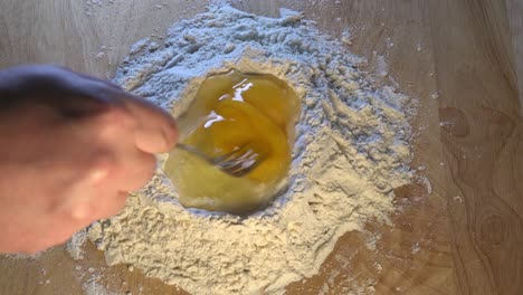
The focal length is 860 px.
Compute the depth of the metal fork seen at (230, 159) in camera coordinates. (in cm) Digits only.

76.5

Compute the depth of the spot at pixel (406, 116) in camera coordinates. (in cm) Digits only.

80.1

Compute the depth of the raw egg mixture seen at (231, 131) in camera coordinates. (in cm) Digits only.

77.1

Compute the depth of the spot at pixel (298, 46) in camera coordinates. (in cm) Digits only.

80.9

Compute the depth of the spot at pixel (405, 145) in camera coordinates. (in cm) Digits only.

79.0

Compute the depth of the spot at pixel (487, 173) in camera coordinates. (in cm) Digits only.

78.2

